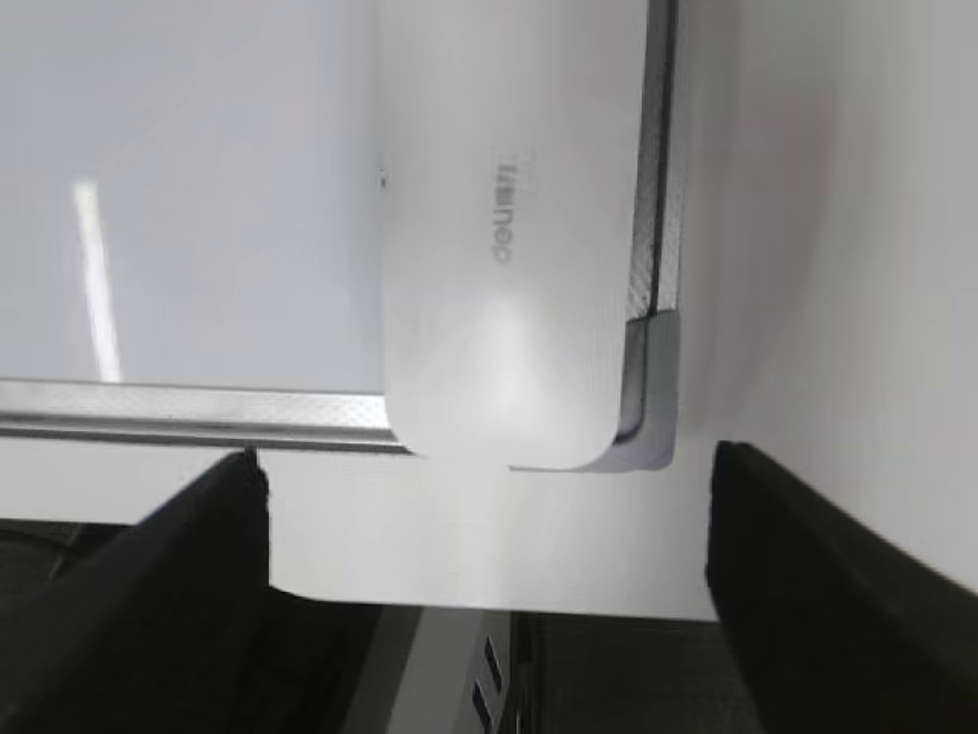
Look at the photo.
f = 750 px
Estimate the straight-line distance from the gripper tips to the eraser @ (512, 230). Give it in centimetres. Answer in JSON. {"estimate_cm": 8.7}
